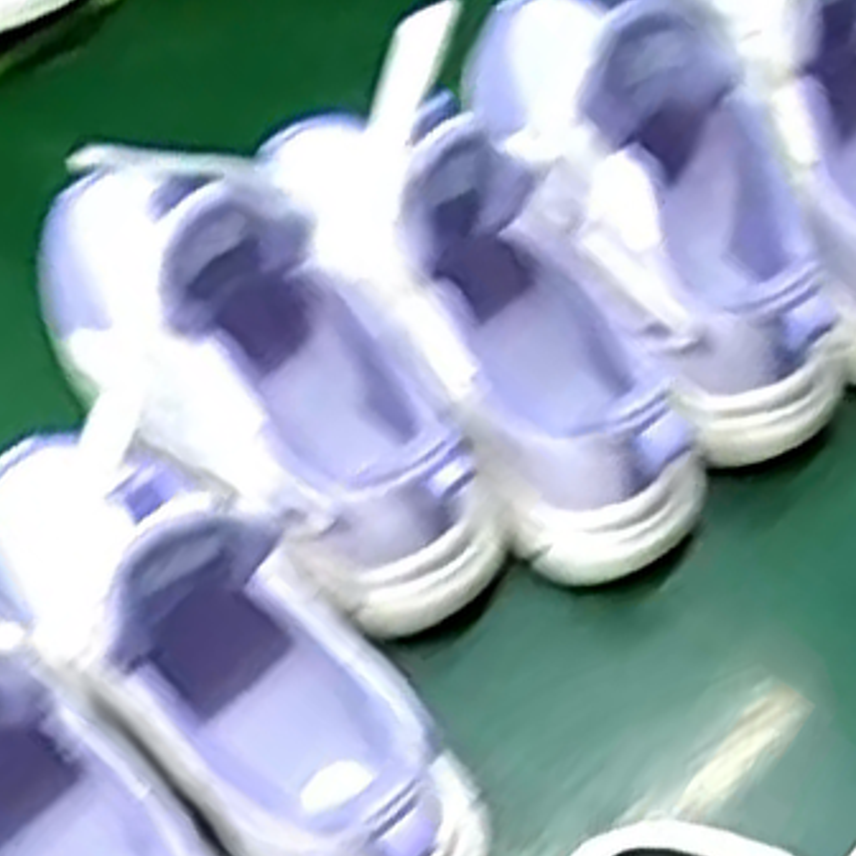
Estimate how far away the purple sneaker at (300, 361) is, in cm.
63.3
